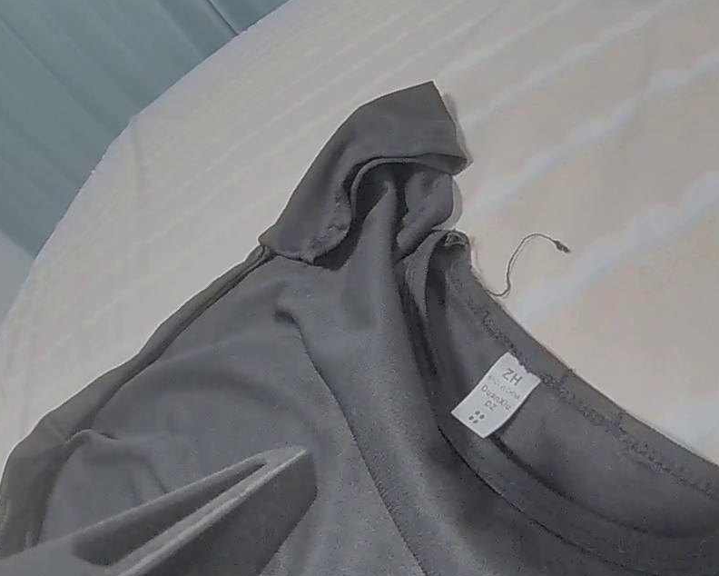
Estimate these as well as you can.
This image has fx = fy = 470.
The distance from the camera to pixel x=170, y=451 is 28.5 cm.
A straight line from pixel x=147, y=377 to pixel x=386, y=468 would be 24.0 cm long.
In this photo, of pixel x=513, y=352 and pixel x=213, y=532, the more distant one is pixel x=513, y=352.
Comparing how far pixel x=386, y=468 and pixel x=507, y=207 are from the camera, the farther is pixel x=507, y=207.
Pixel x=147, y=377 appears at a camera distance of 35.3 cm.
